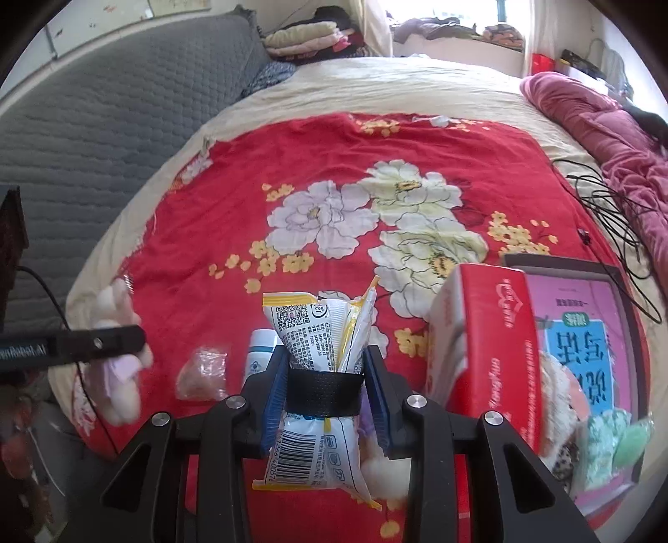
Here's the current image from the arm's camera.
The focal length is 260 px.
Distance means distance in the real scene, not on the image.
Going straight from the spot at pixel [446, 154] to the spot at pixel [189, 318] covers 49 cm.
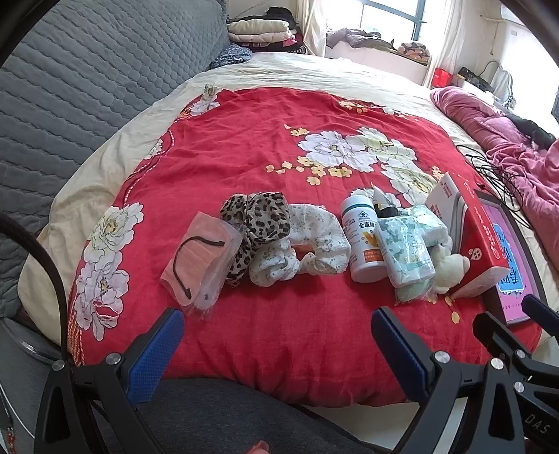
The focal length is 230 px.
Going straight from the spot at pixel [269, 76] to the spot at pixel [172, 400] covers 107 cm.
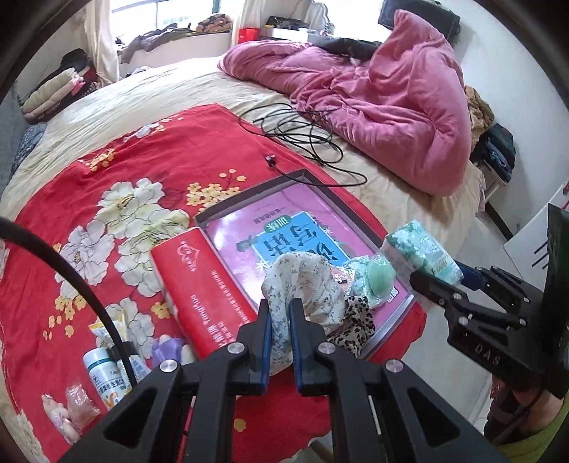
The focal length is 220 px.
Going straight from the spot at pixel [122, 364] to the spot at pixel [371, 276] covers 34 cm.
